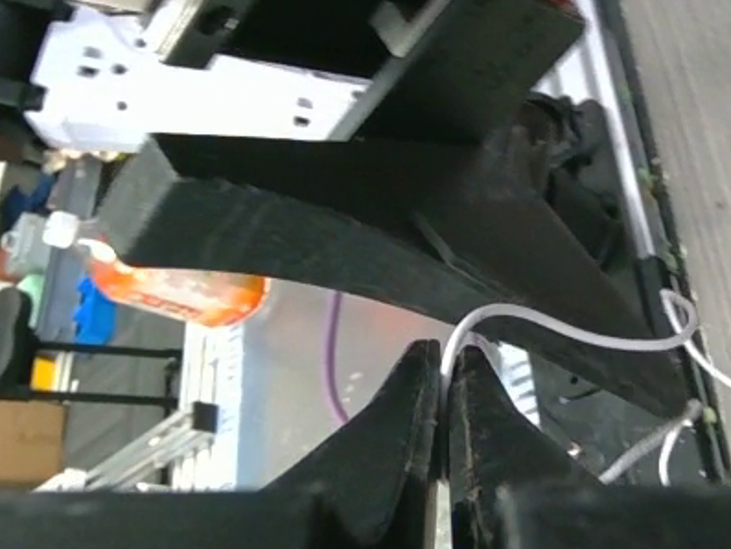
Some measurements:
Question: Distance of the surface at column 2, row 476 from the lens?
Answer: 314.9 cm.

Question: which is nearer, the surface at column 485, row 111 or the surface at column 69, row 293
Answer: The surface at column 485, row 111.

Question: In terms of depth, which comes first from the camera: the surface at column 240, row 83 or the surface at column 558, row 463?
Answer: The surface at column 558, row 463.

